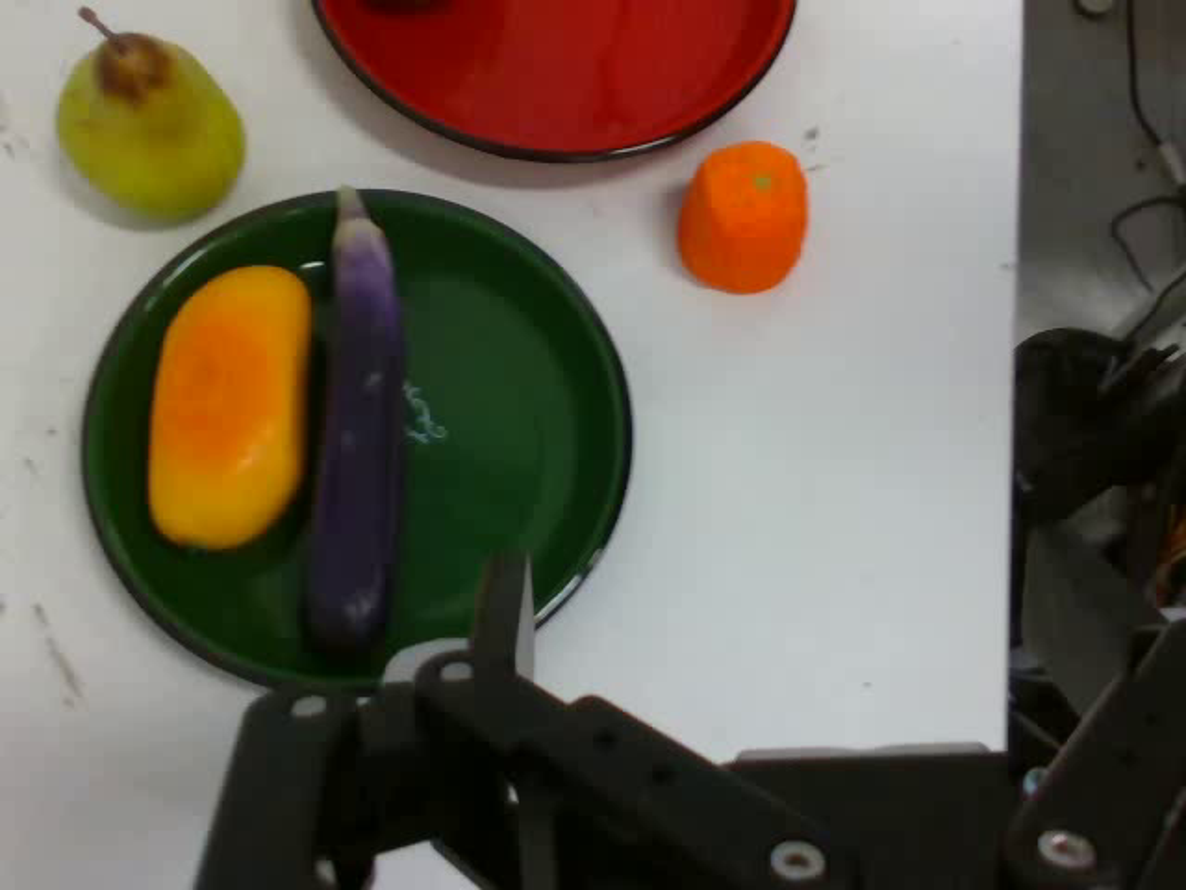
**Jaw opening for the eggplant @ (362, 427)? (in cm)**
approx. 3.2 cm

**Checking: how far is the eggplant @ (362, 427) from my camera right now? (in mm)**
approx. 446 mm

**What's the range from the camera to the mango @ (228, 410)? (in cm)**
approx. 43.9 cm

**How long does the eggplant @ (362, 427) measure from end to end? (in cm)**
approx. 18.2 cm

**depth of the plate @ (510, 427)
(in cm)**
approx. 49.2 cm

